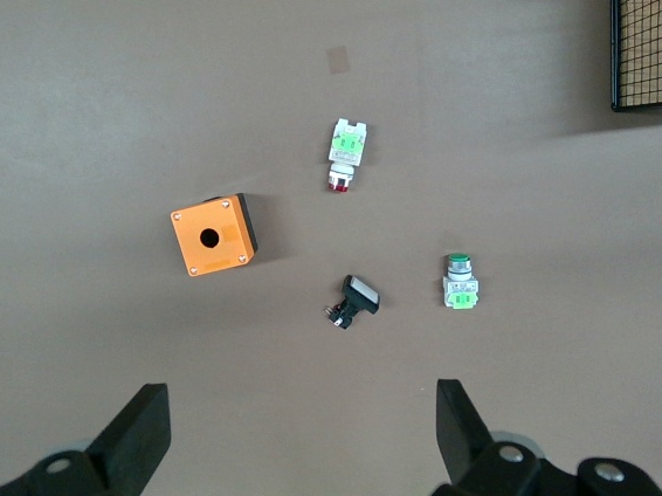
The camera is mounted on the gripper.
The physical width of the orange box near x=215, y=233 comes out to 8.0 cm.
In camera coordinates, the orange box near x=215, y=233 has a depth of 51.7 cm.
